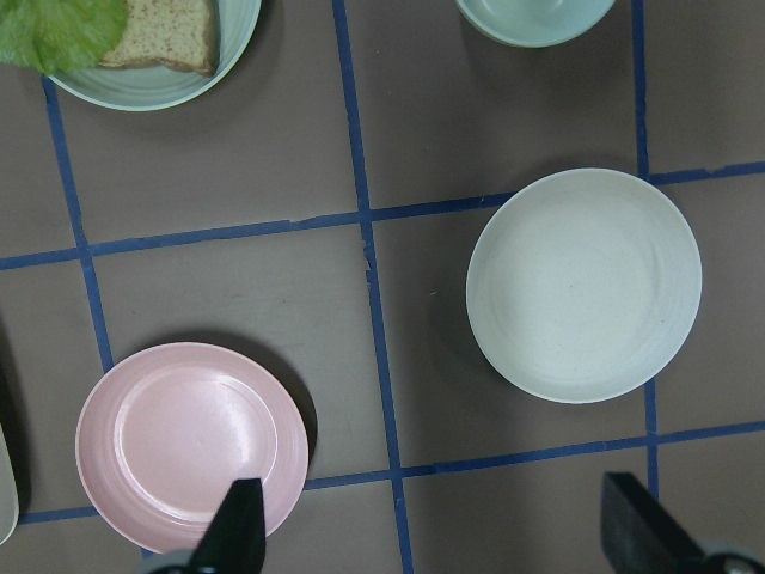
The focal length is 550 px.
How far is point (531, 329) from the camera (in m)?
0.49
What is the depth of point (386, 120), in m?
0.47
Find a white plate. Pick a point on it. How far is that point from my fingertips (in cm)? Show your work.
Where the fingertips would meet: at (428, 488), depth: about 16.0 cm
White plate: at (586, 268), depth: about 48.6 cm
Ahead = object depth - fingertip depth = 48.6 - 16.0 = 32.6 cm
Right of the fingertips: about 16.3 cm
Down from the fingertips: about -7.6 cm
Straight-line distance = sqrt(ahead^2 + right^2 + down^2) = sqrt(32.6^2 + 16.3^2 + (-7.6)^2) = 37.2 cm
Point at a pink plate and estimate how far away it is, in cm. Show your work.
Pixel: (184, 419)
Opposite edges: (78, 465), (301, 422)
Size in the image = sqrt((301 - 78)^2 + (465 - 422)^2) = 227 px
Actual size: about 19.7 cm
Distance from the camera = focal length * actual size / size in the image = 550 * 19.7 / 227 = 47.7 cm
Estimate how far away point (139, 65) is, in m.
0.44
